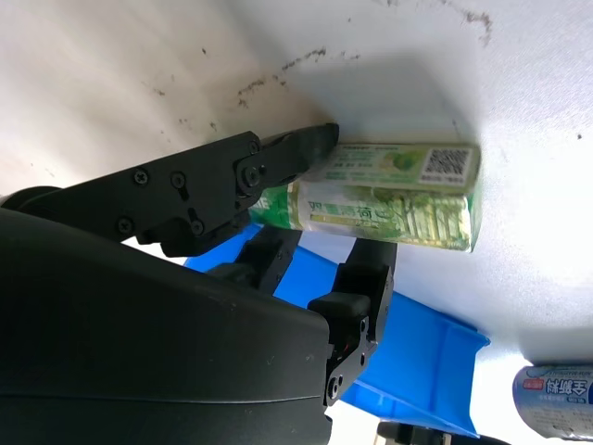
For this image, determine the depth of the point at x=416, y=121. A rough figure will do. 0.14m.
The point at x=471, y=138 and the point at x=317, y=115: which of them is farther from the lens? The point at x=317, y=115.
Report the depth value at the point at x=391, y=136. A rough figure will do. 0.15m.
How far are the point at x=317, y=115 and the point at x=391, y=136 from each other? A rough figure will do. 0.03m.
In three-dimensional space, how far apart are the point at x=471, y=138 and the point at x=416, y=121? A rough figure will do. 0.02m.
